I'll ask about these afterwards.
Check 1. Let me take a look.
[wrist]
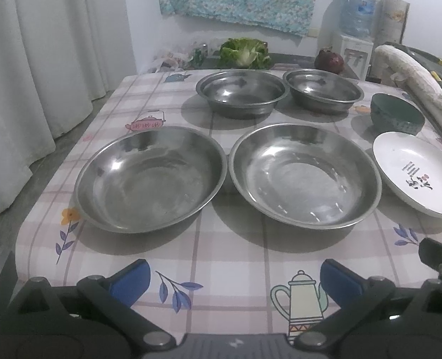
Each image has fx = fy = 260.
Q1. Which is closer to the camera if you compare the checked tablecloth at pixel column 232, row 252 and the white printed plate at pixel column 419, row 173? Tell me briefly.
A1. The nearer one is the checked tablecloth.

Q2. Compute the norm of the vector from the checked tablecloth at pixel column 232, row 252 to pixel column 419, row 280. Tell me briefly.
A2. Looks like 0.223m.

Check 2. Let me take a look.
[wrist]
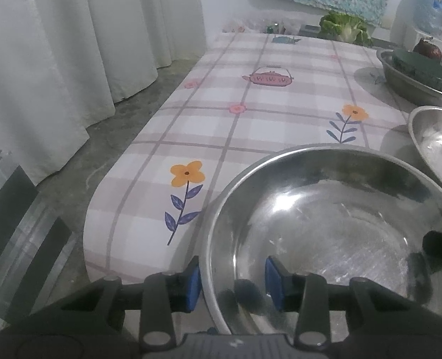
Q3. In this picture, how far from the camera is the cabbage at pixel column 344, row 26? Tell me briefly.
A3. 0.608m or so.

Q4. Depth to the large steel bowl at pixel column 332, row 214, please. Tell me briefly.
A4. Depth: 0.185m.

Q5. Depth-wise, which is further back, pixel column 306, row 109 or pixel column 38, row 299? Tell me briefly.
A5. Pixel column 38, row 299 is farther.

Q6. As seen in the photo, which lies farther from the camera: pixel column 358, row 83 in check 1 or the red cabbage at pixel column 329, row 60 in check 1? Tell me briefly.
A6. It would be the red cabbage at pixel column 329, row 60 in check 1.

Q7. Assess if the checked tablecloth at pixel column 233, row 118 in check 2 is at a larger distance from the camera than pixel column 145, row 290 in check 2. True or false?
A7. True

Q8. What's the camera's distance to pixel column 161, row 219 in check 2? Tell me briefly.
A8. 0.208m, roughly.

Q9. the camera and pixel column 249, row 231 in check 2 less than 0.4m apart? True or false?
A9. True

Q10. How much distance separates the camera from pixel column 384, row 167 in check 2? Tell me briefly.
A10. Close to 0.181m.

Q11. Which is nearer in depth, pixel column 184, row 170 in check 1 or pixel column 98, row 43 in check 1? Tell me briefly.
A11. Pixel column 184, row 170 in check 1 is the nearer one.

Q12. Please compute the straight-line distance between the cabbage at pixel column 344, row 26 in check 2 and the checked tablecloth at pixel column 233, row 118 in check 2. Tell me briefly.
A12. ~0.589m

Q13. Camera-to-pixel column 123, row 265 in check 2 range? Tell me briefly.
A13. Roughly 0.188m.

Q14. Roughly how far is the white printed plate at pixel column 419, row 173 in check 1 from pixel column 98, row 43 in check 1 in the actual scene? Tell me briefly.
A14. Around 1.917m, point to point.

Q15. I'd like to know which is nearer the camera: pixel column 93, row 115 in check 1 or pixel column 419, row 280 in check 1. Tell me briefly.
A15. Pixel column 419, row 280 in check 1, I think.

